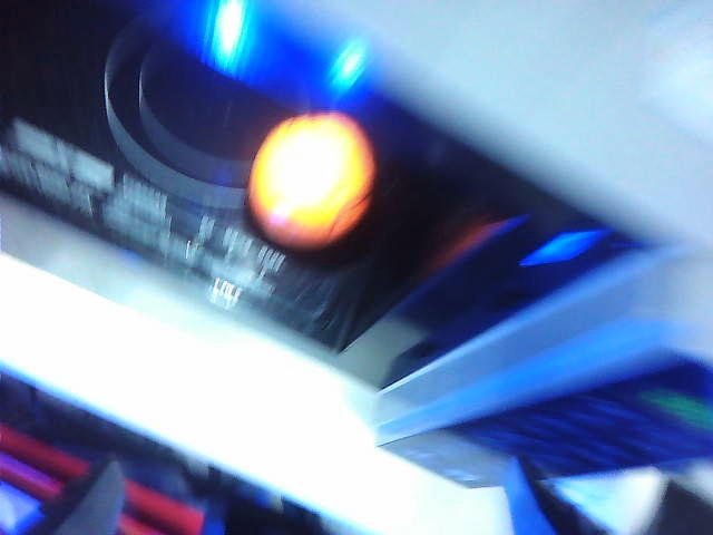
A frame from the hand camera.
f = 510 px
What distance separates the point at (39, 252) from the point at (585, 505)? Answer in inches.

15.6

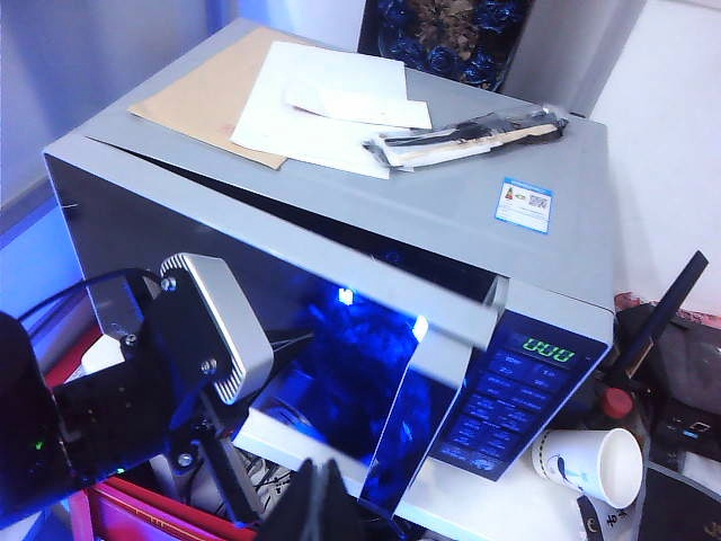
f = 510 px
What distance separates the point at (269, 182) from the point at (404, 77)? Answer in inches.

9.4

